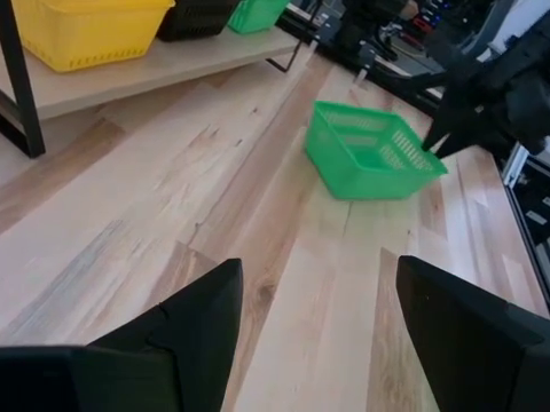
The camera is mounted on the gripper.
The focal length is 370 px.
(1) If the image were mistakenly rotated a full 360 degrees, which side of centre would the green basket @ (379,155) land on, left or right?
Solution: Right.
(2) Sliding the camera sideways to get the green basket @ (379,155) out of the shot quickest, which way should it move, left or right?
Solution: Left.
